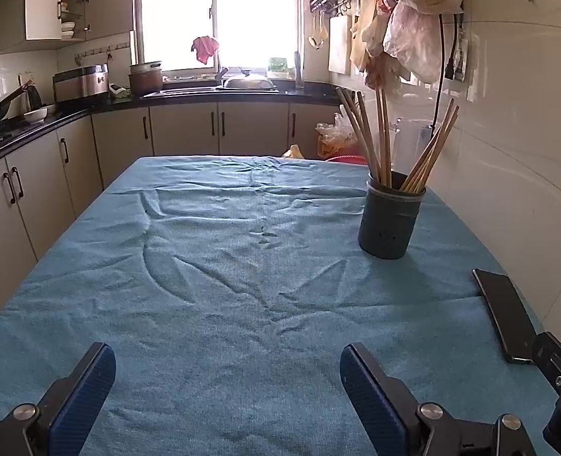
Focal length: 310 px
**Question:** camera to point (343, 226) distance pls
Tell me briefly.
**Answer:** The distance from the camera to point (343, 226) is 47.9 cm.

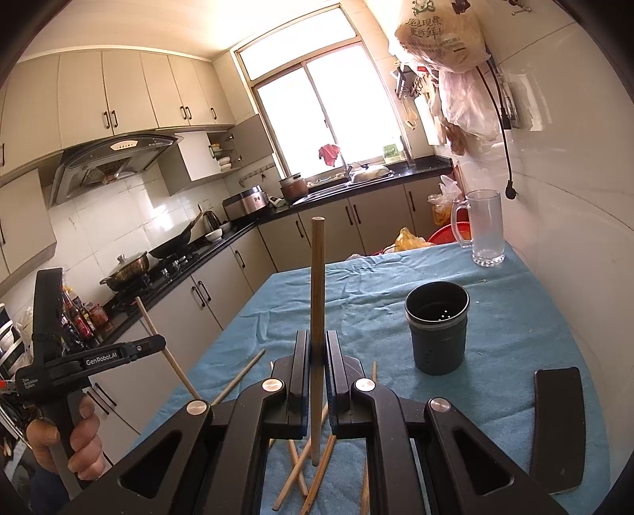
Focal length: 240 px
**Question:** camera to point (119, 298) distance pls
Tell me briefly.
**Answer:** The distance from the camera to point (119, 298) is 101.1 cm.

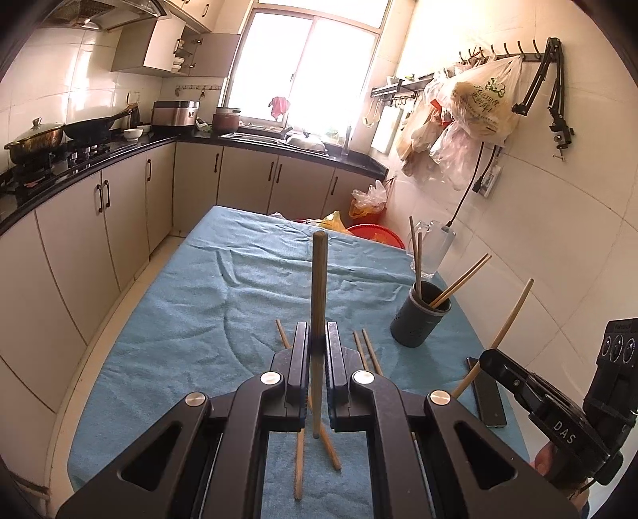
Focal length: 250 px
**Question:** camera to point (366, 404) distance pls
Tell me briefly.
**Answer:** The distance from the camera to point (366, 404) is 7.1 cm.

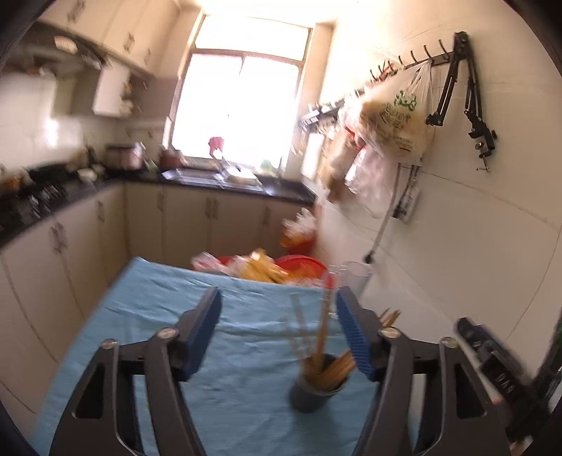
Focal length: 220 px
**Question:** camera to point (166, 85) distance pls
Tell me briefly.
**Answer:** The distance from the camera to point (166, 85) is 145.4 cm.

